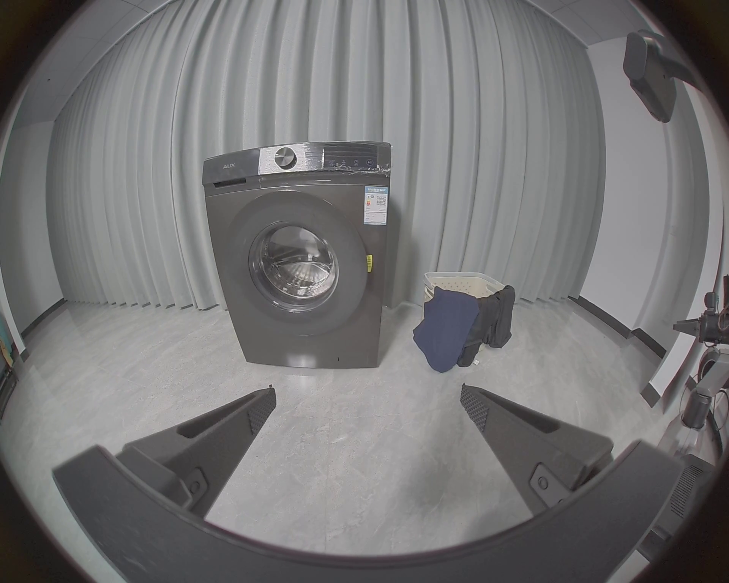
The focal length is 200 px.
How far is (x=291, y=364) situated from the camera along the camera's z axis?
0.787 m

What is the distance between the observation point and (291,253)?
663mm

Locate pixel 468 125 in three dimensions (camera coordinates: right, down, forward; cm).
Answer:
(60.1, -95.6, 83.8)

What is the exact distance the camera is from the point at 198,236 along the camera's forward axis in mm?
1016

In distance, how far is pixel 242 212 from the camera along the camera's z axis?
494mm

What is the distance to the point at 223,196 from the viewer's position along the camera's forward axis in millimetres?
496

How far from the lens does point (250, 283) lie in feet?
2.004

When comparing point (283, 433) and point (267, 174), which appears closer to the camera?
point (267, 174)

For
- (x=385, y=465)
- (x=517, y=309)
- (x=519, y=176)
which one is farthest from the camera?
(x=517, y=309)

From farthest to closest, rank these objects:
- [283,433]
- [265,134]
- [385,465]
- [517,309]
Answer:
[517,309], [265,134], [283,433], [385,465]

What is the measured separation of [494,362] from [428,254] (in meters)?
0.715

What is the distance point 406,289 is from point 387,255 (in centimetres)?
30.4

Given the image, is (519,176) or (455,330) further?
(519,176)

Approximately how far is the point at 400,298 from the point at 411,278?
0.510 feet

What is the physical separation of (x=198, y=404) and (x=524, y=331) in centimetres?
177.8

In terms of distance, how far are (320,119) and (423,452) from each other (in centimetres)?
148.9

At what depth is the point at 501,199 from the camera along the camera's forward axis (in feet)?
3.556

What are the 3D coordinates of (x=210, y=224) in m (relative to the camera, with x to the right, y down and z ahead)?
(-0.508, -0.223, 0.532)

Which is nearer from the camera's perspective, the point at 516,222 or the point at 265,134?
the point at 265,134

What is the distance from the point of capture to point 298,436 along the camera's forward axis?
0.539 m

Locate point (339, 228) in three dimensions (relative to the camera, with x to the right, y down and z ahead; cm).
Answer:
(-6.9, -17.4, 52.8)

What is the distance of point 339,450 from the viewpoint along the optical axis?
1.661 feet

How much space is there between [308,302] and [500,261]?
1307mm
